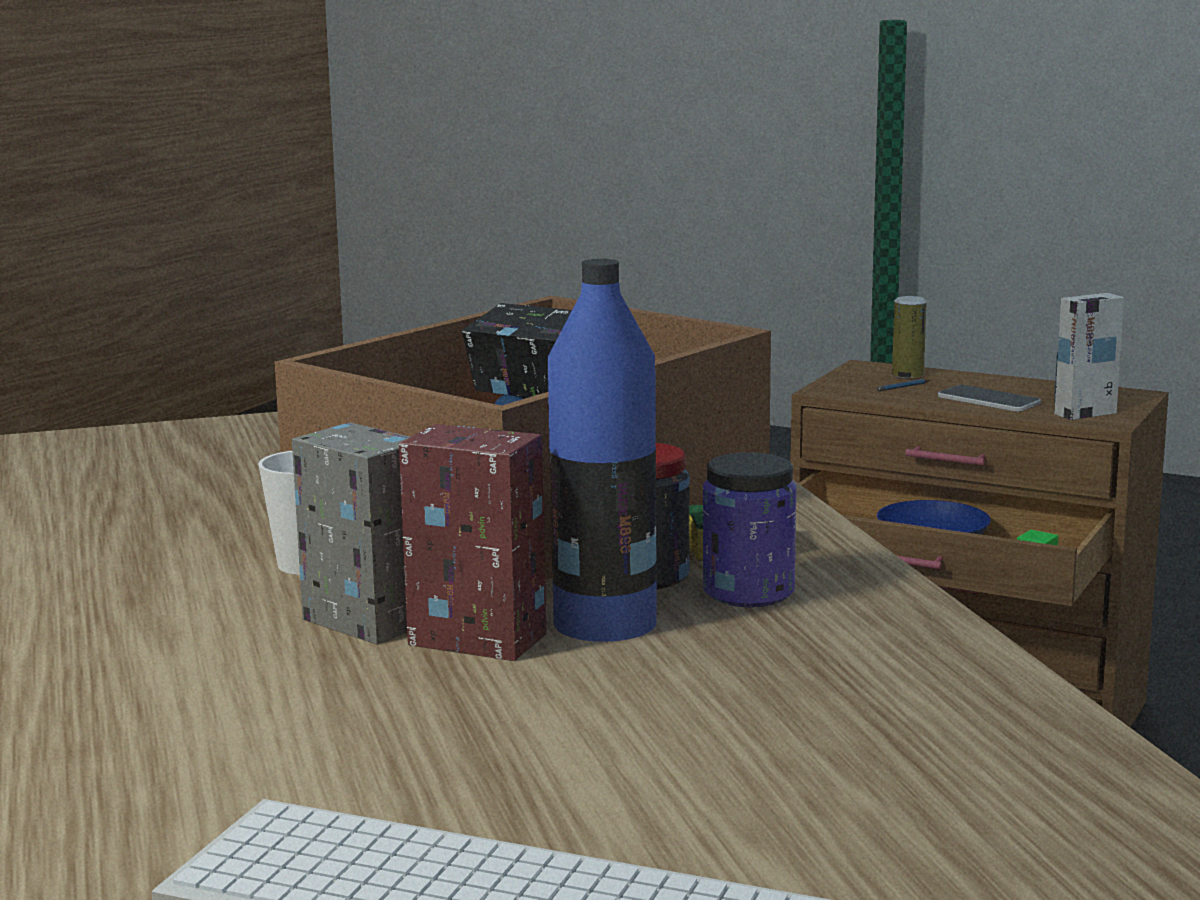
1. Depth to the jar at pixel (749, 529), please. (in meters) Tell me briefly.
Estimated at 1.60 m.
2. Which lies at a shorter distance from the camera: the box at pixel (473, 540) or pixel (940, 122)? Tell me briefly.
The box at pixel (473, 540) is nearer.
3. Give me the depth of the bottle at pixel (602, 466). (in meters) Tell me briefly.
Estimated at 1.51 m.
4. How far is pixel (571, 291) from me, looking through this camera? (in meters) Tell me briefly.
Somewhere near 5.11 m.
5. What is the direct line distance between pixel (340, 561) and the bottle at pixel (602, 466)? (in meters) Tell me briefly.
I'd say 0.24 m.
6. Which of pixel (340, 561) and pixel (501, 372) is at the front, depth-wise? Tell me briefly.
Pixel (340, 561) is closer.
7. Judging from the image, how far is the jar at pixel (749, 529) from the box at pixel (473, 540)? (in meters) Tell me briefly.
Approximately 0.25 m.
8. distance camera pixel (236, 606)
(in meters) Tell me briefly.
The camera is 1.65 m from pixel (236, 606).
